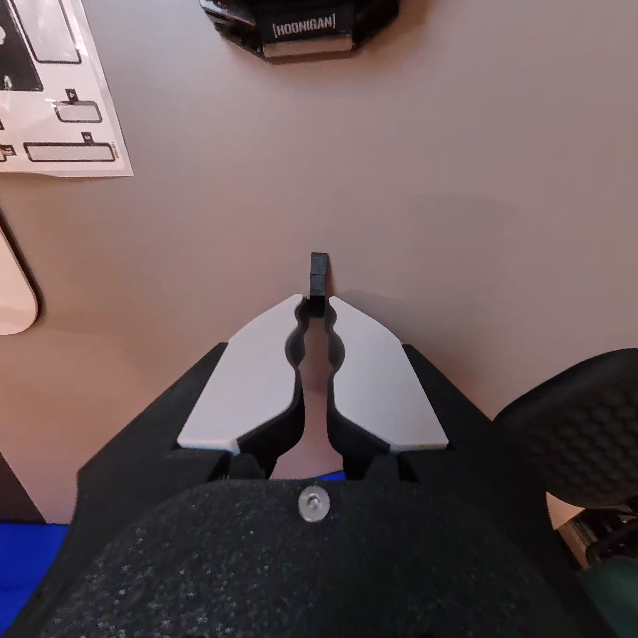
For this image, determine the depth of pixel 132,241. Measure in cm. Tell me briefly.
It's roughly 13.4 centimetres from the lens.
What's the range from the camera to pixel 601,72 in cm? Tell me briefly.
About 10.5 centimetres from the camera.
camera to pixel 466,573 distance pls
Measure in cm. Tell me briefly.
Roughly 4.1 centimetres.
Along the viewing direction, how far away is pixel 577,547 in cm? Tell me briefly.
About 164.8 centimetres.
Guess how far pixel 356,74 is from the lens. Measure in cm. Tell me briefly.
I'd say 10.4 centimetres.
